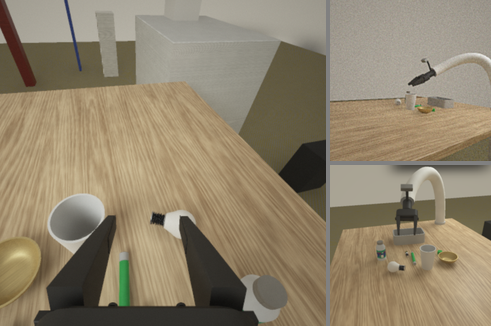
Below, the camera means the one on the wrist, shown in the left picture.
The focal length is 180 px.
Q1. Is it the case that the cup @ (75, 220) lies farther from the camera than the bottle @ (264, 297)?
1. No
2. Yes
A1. 2

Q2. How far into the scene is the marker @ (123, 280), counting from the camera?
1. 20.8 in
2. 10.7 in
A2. 2

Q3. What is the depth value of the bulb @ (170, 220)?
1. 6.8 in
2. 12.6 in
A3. 2

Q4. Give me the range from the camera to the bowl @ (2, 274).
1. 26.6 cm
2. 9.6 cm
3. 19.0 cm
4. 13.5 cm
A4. 1

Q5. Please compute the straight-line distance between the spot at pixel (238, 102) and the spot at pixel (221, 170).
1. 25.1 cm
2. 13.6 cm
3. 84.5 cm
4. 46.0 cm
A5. 3

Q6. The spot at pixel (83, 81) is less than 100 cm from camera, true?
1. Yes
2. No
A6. 2

